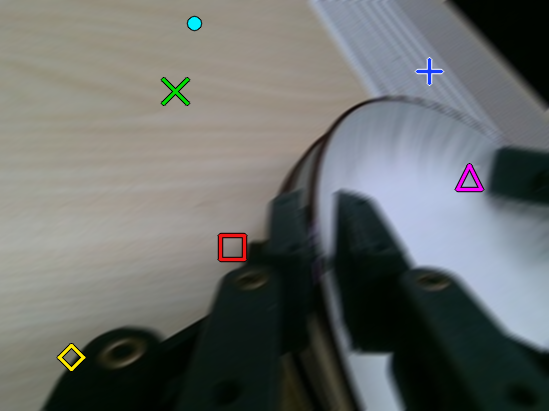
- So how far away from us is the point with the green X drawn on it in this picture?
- 19.7 cm
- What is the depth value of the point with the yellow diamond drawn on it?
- 11.3 cm
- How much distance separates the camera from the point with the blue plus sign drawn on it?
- 36.6 cm
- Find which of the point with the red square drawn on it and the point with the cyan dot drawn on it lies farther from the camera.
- The point with the cyan dot drawn on it
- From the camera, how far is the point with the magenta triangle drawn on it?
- 18.0 cm
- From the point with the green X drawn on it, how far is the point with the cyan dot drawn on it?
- 7.4 cm
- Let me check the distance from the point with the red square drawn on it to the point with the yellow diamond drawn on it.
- 6.8 cm
